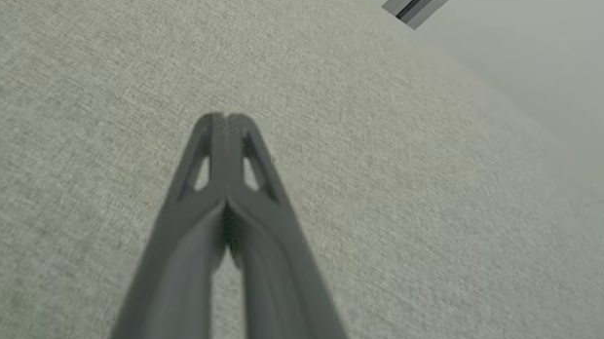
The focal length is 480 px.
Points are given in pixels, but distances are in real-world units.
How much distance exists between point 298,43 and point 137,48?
0.111 meters

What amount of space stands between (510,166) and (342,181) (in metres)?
0.177

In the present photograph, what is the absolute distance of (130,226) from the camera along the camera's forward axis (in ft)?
0.513

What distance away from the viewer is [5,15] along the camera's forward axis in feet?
0.542

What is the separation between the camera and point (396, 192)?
25.4cm

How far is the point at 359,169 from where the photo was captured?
0.803 ft

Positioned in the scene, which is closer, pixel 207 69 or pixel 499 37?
pixel 207 69

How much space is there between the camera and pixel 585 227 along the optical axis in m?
0.372

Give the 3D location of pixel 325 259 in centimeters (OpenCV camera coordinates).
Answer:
(0.9, 3.5, 20.2)

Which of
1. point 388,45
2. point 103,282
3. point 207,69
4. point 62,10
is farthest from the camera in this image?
point 388,45

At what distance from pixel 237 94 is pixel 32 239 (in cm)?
11.3

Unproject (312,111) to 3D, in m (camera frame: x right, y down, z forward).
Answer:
(0.006, -0.031, 0.248)

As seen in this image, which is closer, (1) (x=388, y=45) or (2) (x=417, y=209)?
(2) (x=417, y=209)

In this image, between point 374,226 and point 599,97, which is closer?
point 374,226

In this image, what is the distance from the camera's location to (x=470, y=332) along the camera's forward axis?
0.768 ft

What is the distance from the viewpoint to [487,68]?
0.812m

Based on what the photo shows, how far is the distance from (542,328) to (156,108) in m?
0.220

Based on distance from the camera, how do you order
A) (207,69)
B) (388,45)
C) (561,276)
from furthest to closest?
(388,45)
(561,276)
(207,69)

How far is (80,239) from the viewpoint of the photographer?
145 millimetres

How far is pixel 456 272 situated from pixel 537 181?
6.24 inches

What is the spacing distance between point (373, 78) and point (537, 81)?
61.5 cm

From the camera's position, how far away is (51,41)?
0.172 meters

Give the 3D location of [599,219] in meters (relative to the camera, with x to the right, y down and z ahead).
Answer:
(0.226, 0.036, 0.401)
